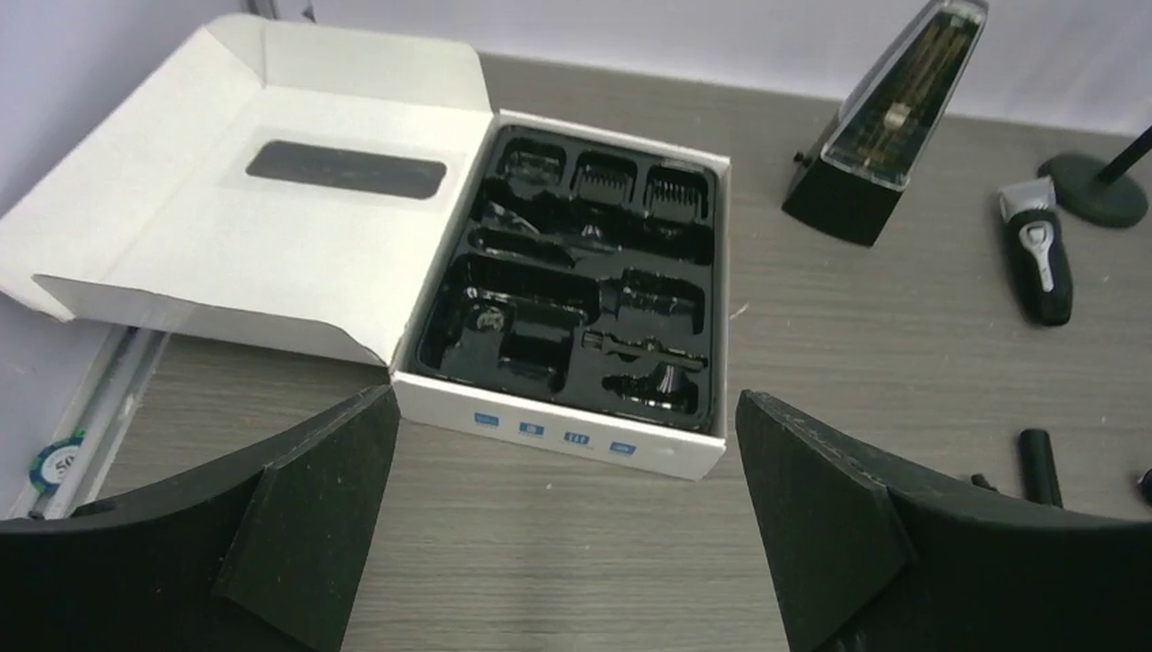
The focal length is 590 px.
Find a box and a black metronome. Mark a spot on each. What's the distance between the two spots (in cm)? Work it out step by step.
Box: pixel (174, 237), depth ~ 39.8 cm
Black metronome: pixel (849, 182), depth ~ 51.9 cm
Offset in the image plane ~ 52.3 cm
Depth offset = 51.9 - 39.8 = 12.1 cm
Straight-line distance = sqrt(offset in the image plane**2 + depth offset**2) = sqrt(52.3**2 + 12.1**2) = 53.7 cm
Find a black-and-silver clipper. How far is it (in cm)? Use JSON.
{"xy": [1038, 258], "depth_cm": 53.0}
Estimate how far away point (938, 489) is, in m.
0.081
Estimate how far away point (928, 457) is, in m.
0.433
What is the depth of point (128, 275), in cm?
37.9
